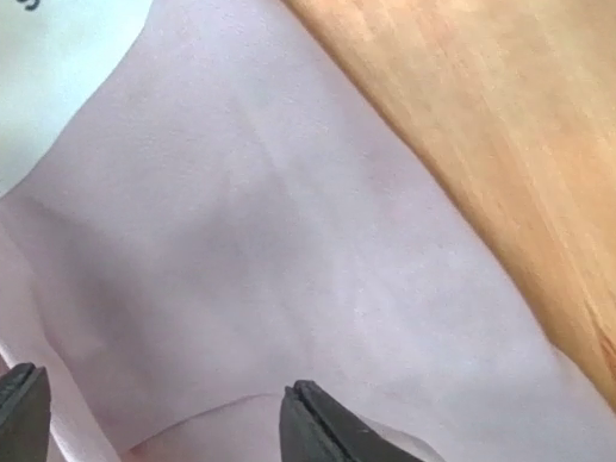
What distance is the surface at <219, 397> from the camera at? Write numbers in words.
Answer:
Two hundred ten millimetres.
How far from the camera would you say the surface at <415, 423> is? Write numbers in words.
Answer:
One hundred ninety-three millimetres.
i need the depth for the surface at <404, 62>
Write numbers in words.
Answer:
One hundred eighty-eight millimetres.
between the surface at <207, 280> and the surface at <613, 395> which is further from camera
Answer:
The surface at <207, 280>.
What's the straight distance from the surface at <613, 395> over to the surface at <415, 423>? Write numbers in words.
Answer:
Forty-three millimetres.
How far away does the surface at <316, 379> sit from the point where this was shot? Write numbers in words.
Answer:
Two hundred millimetres.
